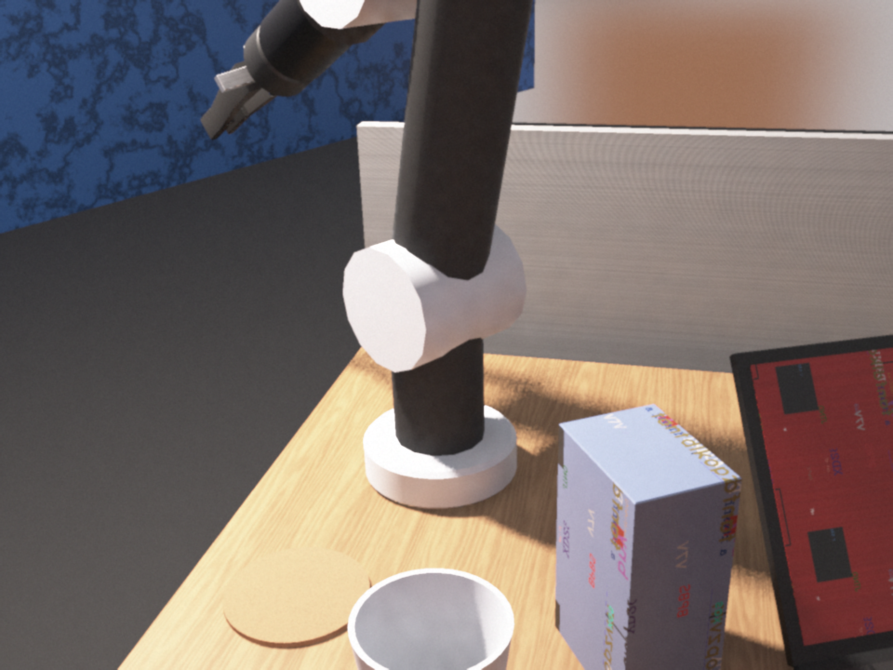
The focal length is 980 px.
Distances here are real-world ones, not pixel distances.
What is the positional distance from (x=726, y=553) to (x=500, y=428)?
29.8 centimetres

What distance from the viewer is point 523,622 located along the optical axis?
2.131ft

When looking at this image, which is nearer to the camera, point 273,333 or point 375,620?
point 375,620

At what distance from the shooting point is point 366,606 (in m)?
0.524

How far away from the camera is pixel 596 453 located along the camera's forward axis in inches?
21.60

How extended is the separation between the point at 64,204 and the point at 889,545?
3.628 meters

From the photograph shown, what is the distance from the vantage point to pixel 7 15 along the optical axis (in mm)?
3396

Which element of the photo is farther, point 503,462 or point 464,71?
point 503,462

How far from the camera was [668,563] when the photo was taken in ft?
1.734

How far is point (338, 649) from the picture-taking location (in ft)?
2.071

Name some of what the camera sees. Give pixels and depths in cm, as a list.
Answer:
- box (643, 543): 51.6 cm

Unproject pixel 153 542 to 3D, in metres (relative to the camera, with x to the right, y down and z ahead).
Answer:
(-0.545, 0.387, 1.817)

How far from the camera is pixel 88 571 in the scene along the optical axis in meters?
1.744

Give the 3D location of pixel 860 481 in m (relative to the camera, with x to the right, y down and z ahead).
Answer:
(0.263, 0.093, 0.618)

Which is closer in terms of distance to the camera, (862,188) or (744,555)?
(744,555)

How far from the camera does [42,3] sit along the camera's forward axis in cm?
347.7

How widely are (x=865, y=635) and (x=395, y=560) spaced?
1.039 ft

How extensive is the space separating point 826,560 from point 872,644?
5.7cm
